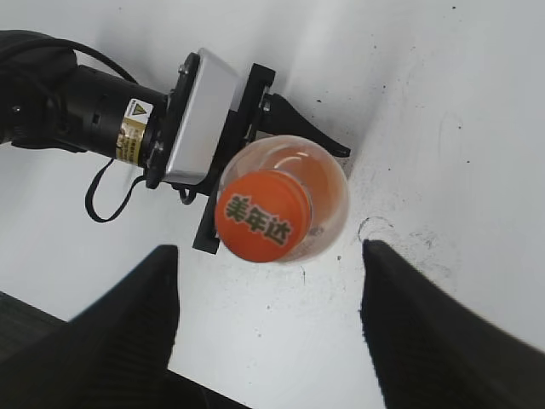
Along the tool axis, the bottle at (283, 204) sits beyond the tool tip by 2 centimeters.
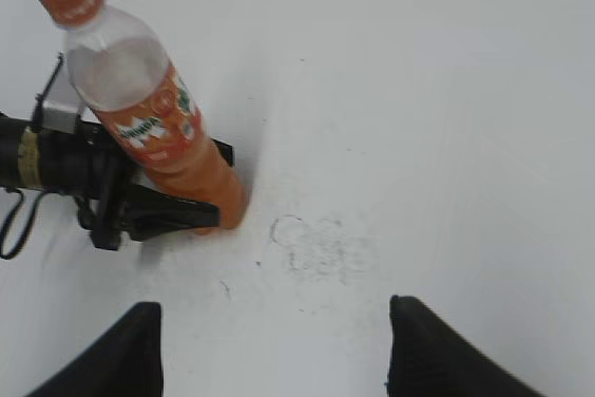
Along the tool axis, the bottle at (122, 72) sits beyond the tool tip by 21 centimeters.
